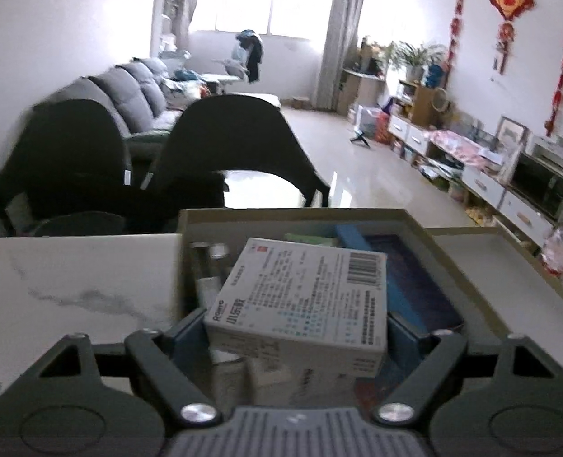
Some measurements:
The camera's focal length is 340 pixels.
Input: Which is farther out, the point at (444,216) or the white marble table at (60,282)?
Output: the point at (444,216)
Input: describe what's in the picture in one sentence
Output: A dark gripper holds a small white printed box over an open box of items on a marble-look table, with chairs, a grey sofa and a bright living room behind.
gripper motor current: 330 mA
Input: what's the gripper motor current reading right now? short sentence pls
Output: The gripper motor current is 330 mA.
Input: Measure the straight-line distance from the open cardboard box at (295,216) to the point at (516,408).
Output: about 29 centimetres
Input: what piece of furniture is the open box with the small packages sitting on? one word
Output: Table
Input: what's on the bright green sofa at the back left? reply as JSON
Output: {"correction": "the sofa at the back left is grey, not bright green", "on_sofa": "grey back cushions"}
